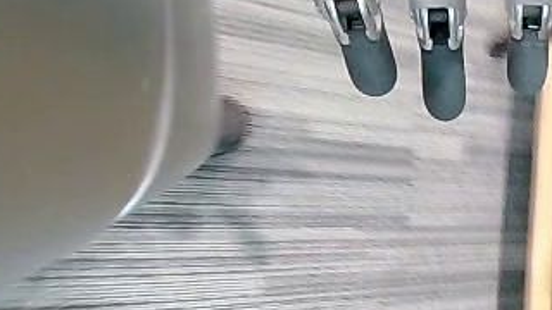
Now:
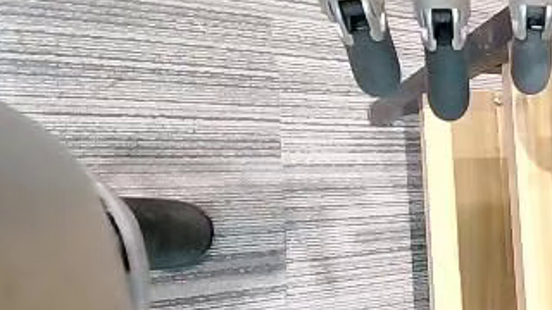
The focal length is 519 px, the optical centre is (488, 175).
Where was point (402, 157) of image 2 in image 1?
[512, 88]
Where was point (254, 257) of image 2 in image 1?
[393, 148]
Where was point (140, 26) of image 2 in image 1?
out of view
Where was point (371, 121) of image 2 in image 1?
[494, 52]
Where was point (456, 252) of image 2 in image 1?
out of view
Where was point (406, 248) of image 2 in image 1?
[504, 165]
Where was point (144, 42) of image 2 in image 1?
out of view
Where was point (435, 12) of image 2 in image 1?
on the gripper
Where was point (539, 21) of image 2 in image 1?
on the gripper
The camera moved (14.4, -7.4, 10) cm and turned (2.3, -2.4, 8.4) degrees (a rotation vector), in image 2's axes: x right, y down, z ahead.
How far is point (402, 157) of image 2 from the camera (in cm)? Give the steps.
Same point in image 1: (512, 88)
Lens distortion: small
With the camera's turn undone = (512, 88) rotated by (-2.3, 2.4, -8.4) degrees = (522, 105)
Shift in x = 522 − 402 = 120 px
Pixels from centre = 522 − 488 = 34 px
Depth = (focal length × move right − pixels from centre × move ahead) / shift = (519 × 14.4 − 34 × 10) / 120 = (7473.6 − 340) / 120 = 7133.6 / 120 = 59.4 cm
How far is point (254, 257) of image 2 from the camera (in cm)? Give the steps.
Same point in image 1: (393, 148)
Lens distortion: small
With the camera's turn undone = (393, 148) rotated by (-2.3, 2.4, -8.4) degrees = (414, 181)
Shift in x = 414 − 254 = 160 px
Pixels from centre = 414 − 488 = -74 px
Depth = (focal length × move right − pixels from centre × move ahead) / shift = (519 × 14.4 − (-74) × 10) / 160 = (7473.6 − (-740)) / 160 = 8213.6 / 160 = 51.3 cm
